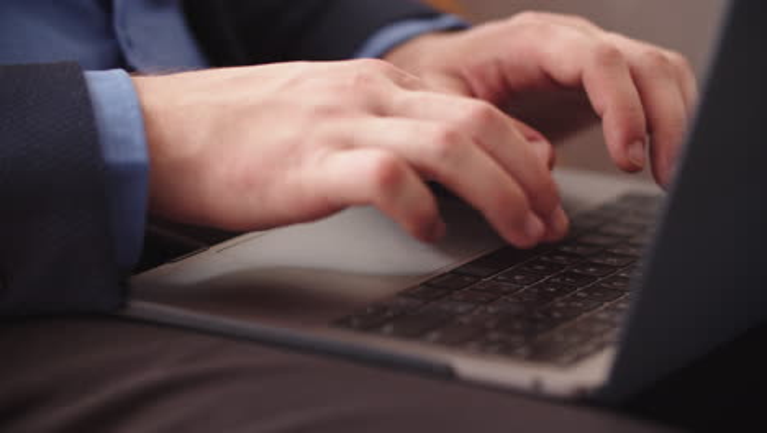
Tell me the distance from the viewpoint to the laptop keyboard @ (528, 292). No need to be exact.

53 cm

Along the viewing direction, how far away is the shirt cuff @ (122, 159)? No need to be exact.

53 cm

